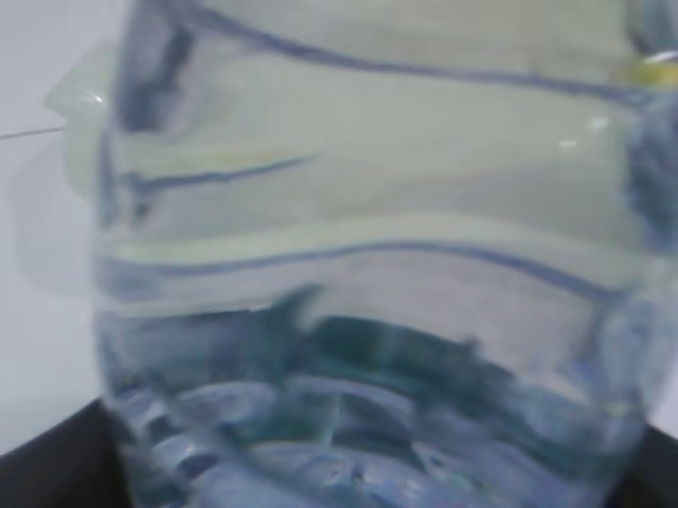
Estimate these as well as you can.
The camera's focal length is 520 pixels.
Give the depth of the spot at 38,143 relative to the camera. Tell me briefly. I'd estimate 29.2 centimetres.
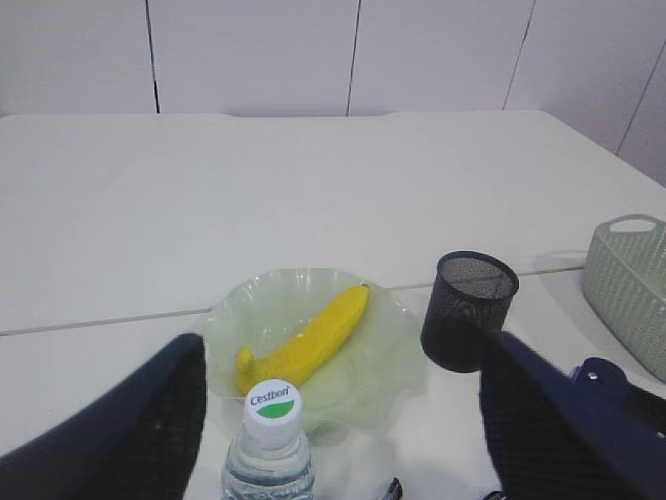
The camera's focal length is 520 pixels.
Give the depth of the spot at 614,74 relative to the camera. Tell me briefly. I'd estimate 126.0 centimetres.
